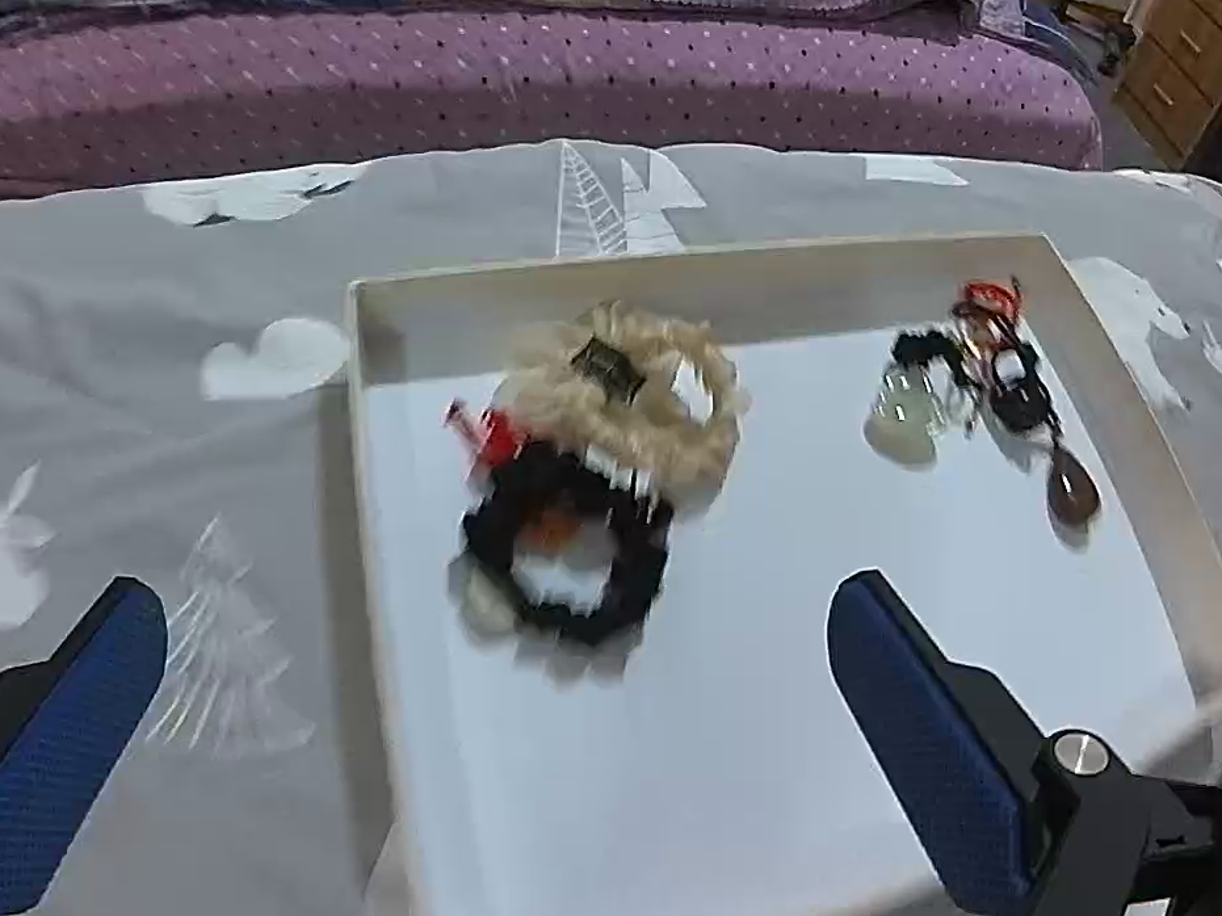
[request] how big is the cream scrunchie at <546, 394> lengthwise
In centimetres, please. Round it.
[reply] 9
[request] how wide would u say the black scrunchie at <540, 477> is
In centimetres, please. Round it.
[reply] 6
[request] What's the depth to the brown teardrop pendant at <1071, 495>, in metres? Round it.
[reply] 0.27
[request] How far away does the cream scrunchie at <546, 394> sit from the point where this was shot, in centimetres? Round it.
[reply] 28
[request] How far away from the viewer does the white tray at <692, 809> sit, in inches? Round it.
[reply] 8
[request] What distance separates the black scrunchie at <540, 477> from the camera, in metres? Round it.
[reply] 0.26
